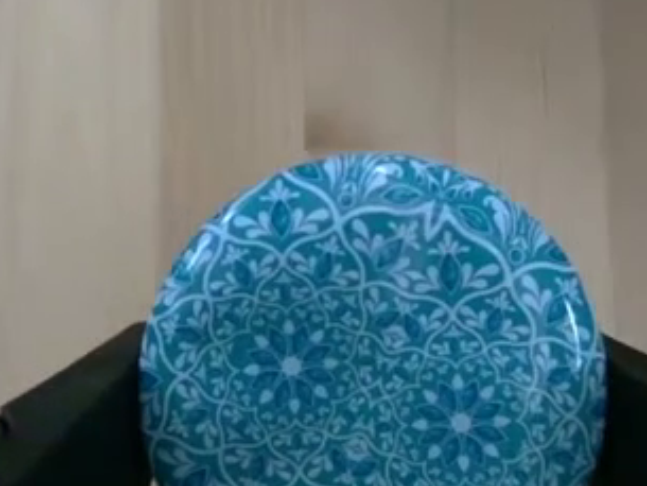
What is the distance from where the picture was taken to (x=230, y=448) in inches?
3.40

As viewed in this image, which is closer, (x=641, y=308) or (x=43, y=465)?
(x=43, y=465)

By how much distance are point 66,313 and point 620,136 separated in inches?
7.16

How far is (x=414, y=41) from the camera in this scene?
0.219 meters

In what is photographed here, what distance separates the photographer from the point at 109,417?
80 mm

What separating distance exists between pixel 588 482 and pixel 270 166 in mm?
144

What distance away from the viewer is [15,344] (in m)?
0.213

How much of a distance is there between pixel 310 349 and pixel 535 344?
0.092ft

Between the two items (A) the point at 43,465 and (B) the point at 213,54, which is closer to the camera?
(A) the point at 43,465

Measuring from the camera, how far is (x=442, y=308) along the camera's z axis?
8.7 centimetres

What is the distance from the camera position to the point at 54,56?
21.9 centimetres

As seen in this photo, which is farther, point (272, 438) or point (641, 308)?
point (641, 308)

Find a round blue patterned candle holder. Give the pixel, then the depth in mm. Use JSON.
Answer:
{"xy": [370, 389], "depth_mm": 87}

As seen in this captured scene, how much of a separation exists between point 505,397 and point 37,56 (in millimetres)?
193

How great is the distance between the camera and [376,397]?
8.7cm

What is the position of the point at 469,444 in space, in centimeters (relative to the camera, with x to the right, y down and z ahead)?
(1.8, 2.5, 8.6)

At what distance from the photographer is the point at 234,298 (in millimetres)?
86

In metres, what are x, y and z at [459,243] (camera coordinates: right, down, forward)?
(0.017, 0.000, 0.087)
